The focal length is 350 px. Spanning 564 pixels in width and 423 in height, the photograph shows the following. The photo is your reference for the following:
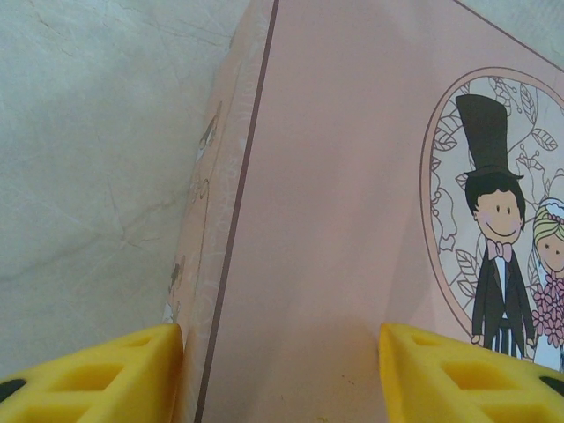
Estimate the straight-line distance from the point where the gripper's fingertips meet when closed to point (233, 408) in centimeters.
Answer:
2.2

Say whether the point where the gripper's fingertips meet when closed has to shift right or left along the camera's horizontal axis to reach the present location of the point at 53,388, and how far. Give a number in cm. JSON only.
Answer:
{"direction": "left", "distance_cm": 4.1}

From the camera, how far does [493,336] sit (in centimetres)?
11.3

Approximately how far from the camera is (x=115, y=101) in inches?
6.10

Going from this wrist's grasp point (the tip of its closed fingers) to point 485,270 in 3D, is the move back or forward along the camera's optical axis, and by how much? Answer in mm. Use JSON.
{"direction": "forward", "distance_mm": 24}

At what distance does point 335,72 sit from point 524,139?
0.298ft

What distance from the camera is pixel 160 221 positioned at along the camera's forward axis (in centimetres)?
15.6

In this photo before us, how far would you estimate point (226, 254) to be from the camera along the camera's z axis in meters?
0.081

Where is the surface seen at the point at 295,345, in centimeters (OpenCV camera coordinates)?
(0.5, 3.2, 8.4)

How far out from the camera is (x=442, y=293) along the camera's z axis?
107mm

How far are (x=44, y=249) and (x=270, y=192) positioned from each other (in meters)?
0.104

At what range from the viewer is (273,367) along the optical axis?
8.0 cm

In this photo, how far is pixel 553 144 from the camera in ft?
0.482

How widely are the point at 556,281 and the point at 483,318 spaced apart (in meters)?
0.045

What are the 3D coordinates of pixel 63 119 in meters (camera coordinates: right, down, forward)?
(-0.091, -0.040, 0.145)

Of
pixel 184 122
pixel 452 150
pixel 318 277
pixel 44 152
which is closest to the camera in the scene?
pixel 318 277

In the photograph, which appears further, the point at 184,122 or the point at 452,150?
the point at 184,122

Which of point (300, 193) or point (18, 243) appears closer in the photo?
point (300, 193)

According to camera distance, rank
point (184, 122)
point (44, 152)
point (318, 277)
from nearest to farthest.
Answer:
point (318, 277) → point (44, 152) → point (184, 122)

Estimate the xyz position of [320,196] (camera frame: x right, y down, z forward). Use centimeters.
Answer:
(1.2, -0.4, 9.4)

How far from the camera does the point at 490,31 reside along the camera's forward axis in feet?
0.461

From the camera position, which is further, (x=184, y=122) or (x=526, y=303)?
(x=184, y=122)

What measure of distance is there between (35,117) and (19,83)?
0.050 ft

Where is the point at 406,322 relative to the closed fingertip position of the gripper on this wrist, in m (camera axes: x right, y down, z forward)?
(0.036, -0.004, 0.006)

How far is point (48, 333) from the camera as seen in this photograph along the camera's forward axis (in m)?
0.132

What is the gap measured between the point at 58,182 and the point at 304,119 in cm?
10.8
